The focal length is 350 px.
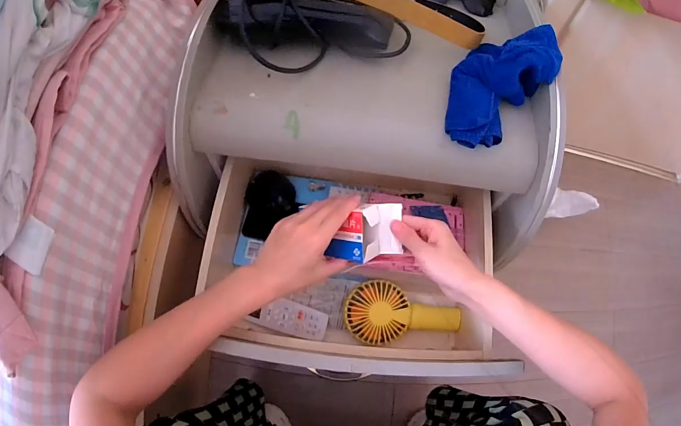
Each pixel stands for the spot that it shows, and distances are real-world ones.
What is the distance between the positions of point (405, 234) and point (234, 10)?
337 millimetres

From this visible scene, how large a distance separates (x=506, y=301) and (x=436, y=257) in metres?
0.09

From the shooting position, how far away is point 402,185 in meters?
0.61

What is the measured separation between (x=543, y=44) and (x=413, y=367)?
17.21 inches

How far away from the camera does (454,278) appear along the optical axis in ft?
1.17

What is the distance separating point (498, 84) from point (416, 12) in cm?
14.0

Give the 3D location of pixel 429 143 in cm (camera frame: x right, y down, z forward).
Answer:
(10.7, -8.4, 41.0)

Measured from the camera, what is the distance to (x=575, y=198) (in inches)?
28.10

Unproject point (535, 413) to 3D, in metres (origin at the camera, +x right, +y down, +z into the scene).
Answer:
(0.201, 0.218, 0.287)

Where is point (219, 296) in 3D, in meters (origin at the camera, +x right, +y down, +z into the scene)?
(-0.131, 0.089, 0.354)

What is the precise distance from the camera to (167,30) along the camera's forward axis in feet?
1.40

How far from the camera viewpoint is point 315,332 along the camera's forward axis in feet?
1.70

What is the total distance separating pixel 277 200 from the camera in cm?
59.6

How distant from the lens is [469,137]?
0.37 metres

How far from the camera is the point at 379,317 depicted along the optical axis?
49.9 cm

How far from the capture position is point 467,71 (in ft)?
1.32

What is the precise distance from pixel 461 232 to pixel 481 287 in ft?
0.75

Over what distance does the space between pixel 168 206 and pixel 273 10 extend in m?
0.32
